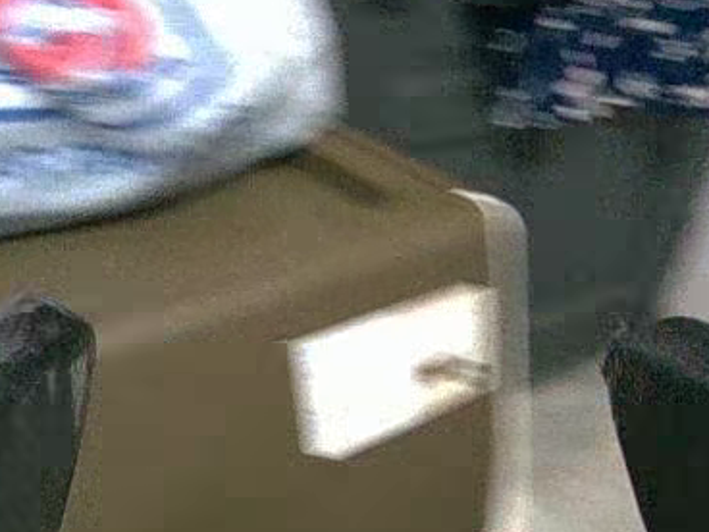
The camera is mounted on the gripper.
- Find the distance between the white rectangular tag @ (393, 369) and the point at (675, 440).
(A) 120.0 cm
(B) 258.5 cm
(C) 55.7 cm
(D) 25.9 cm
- (D)
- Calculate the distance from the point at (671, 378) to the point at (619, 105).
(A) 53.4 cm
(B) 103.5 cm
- (B)
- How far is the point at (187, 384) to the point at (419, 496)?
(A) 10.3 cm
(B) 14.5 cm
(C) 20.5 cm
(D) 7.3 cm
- (B)
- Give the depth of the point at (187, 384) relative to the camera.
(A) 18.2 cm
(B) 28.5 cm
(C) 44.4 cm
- (B)
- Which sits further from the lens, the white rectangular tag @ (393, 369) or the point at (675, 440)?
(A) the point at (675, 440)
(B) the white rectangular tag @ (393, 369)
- (B)
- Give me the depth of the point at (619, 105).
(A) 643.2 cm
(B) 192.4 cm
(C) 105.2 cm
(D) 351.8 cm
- (C)
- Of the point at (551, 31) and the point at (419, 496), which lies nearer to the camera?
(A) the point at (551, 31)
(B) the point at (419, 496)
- (B)
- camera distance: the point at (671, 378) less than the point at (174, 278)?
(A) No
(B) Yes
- (B)
